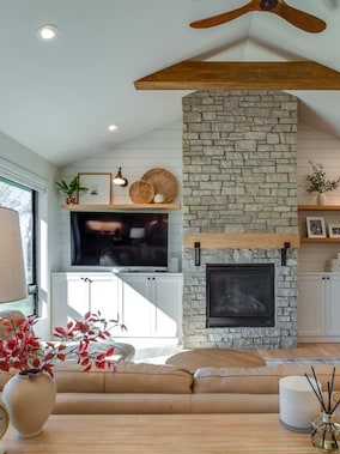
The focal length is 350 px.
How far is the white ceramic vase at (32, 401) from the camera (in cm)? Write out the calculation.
Edges: (29, 373), (29, 437)
Real span ~ 17.4 cm
Span in the image = 437 - 373 = 64 px
Depth = focal length * real span / span in the image = 350 * 17.4 / 64 = 95.2 cm
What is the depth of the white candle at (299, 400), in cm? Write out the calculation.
Edges: (299, 375), (299, 431)
Real span ~ 16.2 cm
Span in the image = 431 - 375 = 56 px
Depth = focal length * real span / span in the image = 350 * 16.2 / 56 = 101.2 cm
